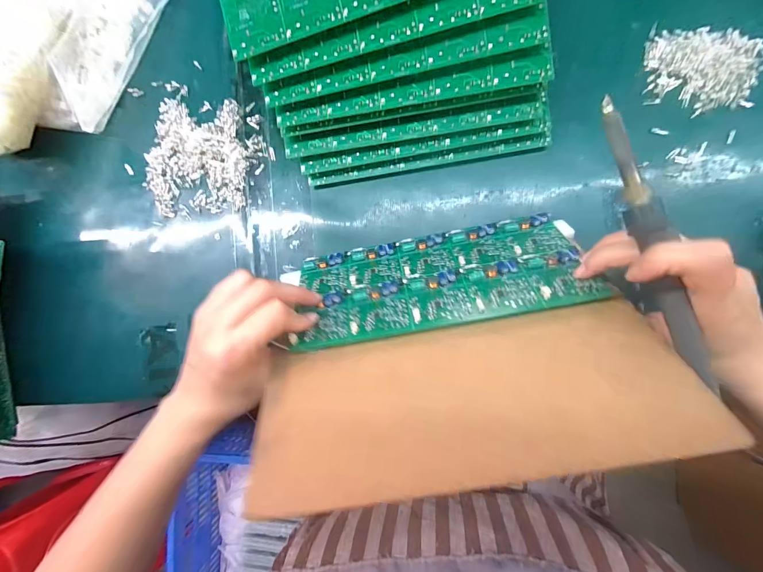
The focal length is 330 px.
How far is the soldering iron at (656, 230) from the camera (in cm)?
18.9
